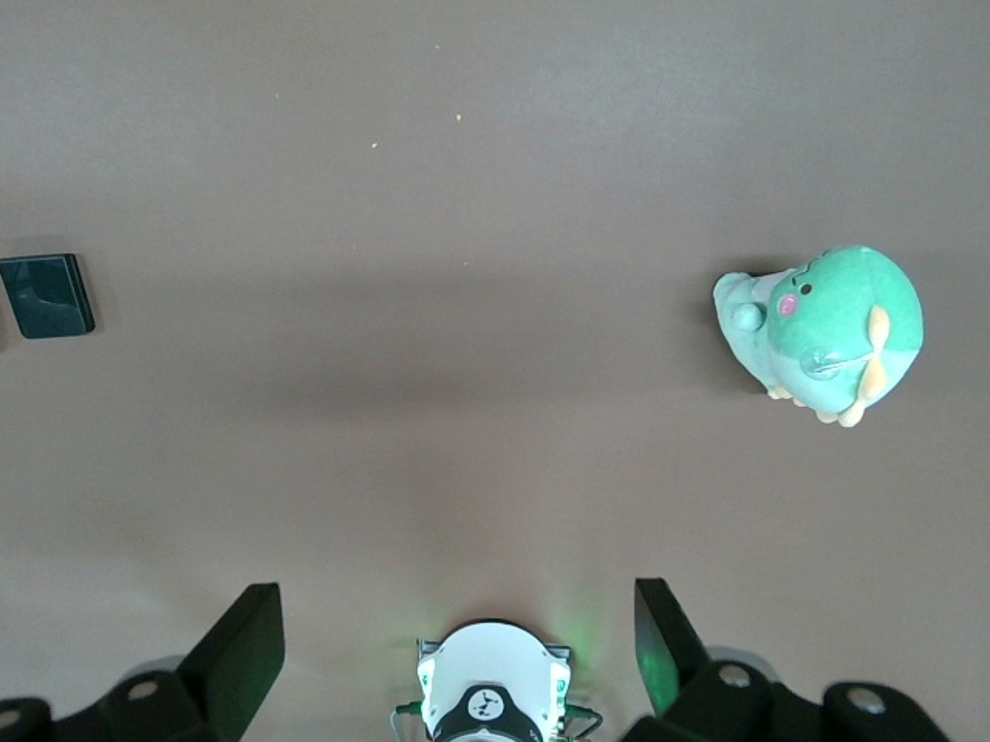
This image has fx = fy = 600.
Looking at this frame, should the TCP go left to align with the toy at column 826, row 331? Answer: No
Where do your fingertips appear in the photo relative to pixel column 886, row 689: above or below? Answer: Above
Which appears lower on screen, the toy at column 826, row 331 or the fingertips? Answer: The fingertips
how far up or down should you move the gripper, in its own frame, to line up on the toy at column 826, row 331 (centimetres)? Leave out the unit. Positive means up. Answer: 6
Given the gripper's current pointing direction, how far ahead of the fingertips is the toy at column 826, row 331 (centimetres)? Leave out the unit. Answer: 26
